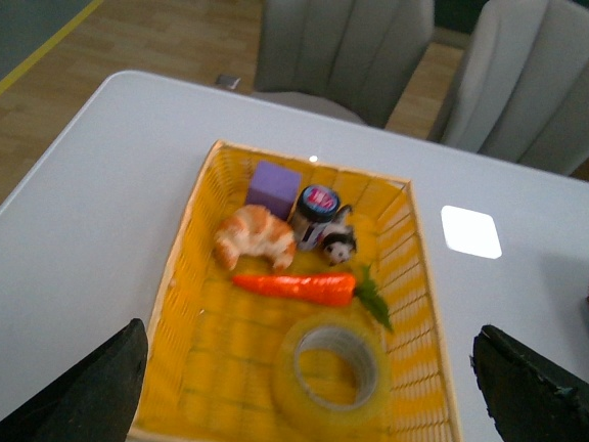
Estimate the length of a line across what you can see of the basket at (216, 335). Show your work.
Real size ≈ 28.6 cm
Edge pixels: (160, 285), (443, 342)
Size in the image = √((443 - 160)² + (342 - 285)²) = 289 px
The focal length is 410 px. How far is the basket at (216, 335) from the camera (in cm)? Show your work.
Distance = focal length × real size / size in the image = 410 × 28.6 / 289 = 40.6 cm
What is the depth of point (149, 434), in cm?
30.2
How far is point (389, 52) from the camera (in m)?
1.101
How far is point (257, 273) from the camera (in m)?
0.482
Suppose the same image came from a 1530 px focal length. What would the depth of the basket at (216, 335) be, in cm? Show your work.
Distance = focal length × real size / size in the image = 1530 × 28.6 / 289 = 151.4 cm
